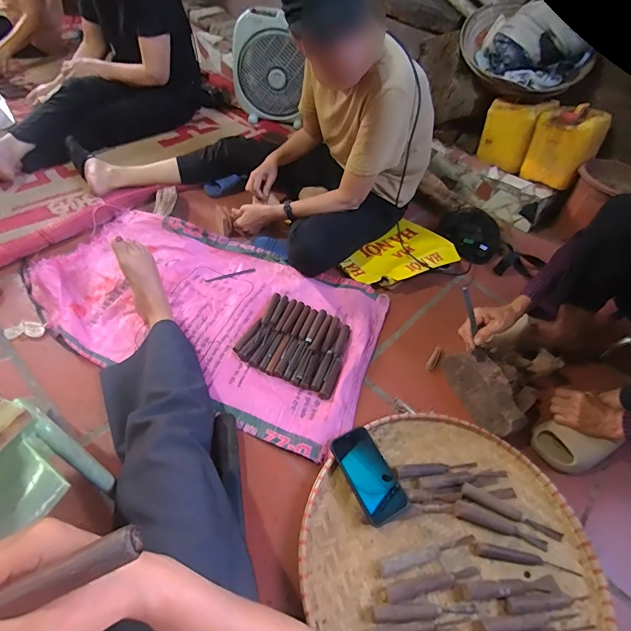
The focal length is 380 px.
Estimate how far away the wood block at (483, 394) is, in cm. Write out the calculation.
Endpoints: (459, 353), (512, 433)
True size ≈ 20.4 cm
Apparent size = √((512 - 459)² + (433 - 353)²) = 96 px
Depth = focal length × true size / apparent size = 380 × 20.4 / 96 = 80.7 cm
